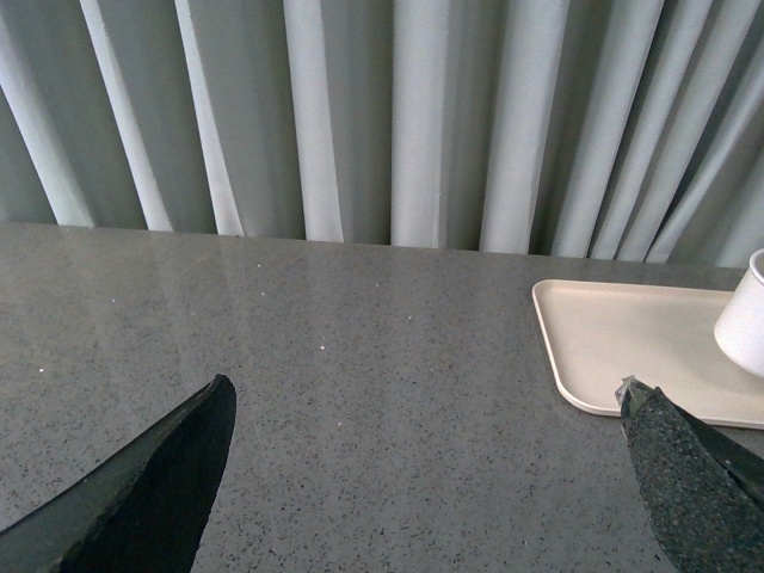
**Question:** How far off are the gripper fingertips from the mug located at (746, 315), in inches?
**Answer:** About 15.7in.

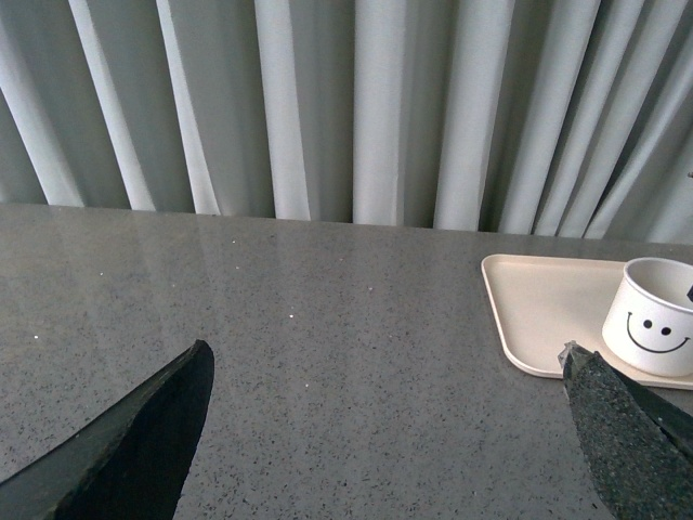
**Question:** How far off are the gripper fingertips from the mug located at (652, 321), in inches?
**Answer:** About 15.9in.

